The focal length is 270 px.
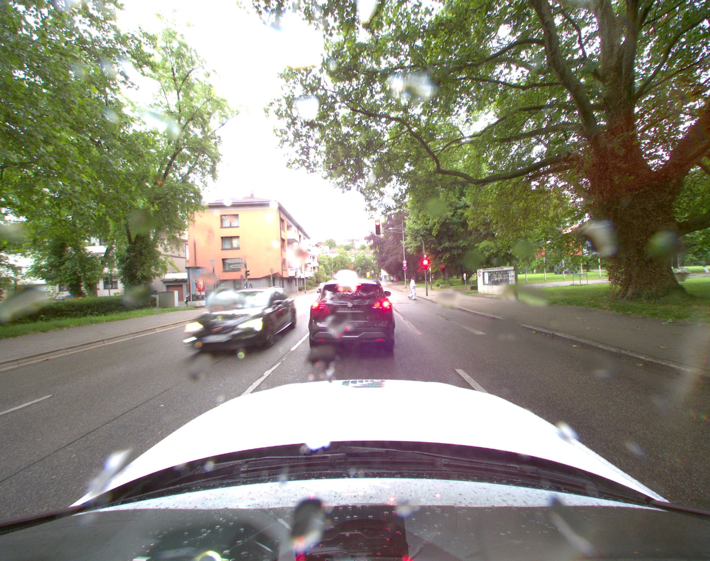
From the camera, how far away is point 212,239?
33.7 metres

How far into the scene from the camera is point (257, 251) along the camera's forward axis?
33831mm

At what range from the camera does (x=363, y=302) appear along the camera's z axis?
523 cm

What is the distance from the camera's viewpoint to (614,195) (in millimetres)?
8583

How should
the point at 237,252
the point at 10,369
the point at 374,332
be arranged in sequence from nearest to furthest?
the point at 374,332, the point at 10,369, the point at 237,252

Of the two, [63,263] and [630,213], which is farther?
[63,263]

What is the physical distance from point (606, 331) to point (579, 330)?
50 centimetres

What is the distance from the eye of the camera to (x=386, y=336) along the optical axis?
521 centimetres

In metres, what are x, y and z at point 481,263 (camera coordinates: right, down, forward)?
(14.52, -1.83, 31.64)

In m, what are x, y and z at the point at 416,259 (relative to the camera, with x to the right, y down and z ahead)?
(11.39, -3.82, 53.32)

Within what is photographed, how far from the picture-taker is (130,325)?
422 inches

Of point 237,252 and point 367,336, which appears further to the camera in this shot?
point 237,252

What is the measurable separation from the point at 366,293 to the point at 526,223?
17.5 meters

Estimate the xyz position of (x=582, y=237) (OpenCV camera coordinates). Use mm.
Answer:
(11483, -2091, 13736)

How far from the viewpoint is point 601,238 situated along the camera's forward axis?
9155 mm

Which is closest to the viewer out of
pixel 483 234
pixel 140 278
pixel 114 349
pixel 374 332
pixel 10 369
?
pixel 374 332

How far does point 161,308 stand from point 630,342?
21.8 metres

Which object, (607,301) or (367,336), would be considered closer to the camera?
(367,336)

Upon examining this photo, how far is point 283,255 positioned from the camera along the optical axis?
36.7 m

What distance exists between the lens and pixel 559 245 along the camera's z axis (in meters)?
17.3

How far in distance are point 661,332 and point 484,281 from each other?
14158 mm

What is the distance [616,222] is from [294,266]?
118 ft

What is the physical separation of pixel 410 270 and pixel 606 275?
4456 cm
